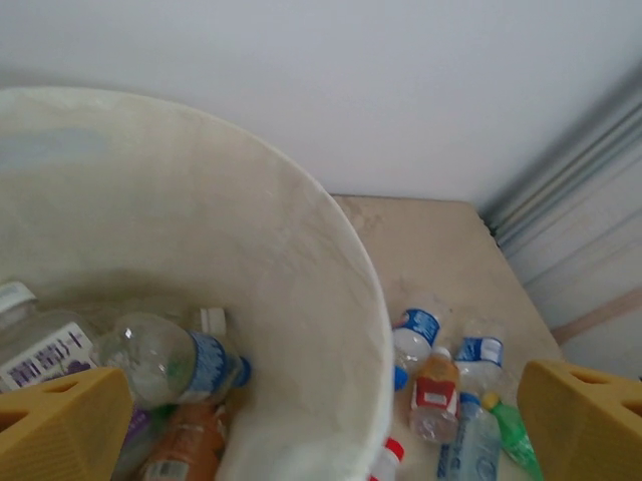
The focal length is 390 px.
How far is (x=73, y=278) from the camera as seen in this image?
1.073ft

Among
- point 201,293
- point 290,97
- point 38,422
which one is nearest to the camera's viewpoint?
point 38,422

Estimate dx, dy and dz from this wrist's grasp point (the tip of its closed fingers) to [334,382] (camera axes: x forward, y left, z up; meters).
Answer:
(0.142, -0.010, -0.053)

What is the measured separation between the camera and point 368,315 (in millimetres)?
219

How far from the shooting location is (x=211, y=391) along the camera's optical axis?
309 millimetres

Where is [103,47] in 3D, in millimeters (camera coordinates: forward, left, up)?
(421, 232, 207)

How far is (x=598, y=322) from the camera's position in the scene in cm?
72.2

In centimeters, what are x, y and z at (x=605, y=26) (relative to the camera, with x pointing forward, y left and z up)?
(57.8, -43.0, 31.6)

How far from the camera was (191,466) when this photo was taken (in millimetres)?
284

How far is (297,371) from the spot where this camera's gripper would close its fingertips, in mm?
203

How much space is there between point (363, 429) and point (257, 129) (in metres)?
0.475

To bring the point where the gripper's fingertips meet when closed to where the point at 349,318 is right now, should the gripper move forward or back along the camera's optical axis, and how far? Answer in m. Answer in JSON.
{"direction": "forward", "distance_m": 0.141}

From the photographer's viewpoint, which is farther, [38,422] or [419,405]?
[419,405]

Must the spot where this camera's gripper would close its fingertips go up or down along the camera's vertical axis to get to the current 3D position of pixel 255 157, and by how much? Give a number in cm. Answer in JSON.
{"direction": "up", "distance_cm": 8.9}

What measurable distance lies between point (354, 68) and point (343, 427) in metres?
0.467

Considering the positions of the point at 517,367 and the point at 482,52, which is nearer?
the point at 482,52

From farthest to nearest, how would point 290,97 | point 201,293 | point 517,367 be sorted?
point 517,367
point 290,97
point 201,293

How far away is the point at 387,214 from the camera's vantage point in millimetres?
751

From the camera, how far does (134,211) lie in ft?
1.002

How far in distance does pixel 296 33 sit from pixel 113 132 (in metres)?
0.297

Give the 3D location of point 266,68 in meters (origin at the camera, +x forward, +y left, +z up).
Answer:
(0.491, 0.064, 0.213)

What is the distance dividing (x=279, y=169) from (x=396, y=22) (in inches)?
13.27

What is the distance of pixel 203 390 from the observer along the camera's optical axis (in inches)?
11.72

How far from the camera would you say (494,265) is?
0.788m

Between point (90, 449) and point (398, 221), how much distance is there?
0.705 metres

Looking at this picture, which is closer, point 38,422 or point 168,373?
point 38,422

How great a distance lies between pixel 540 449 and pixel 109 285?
0.356 m
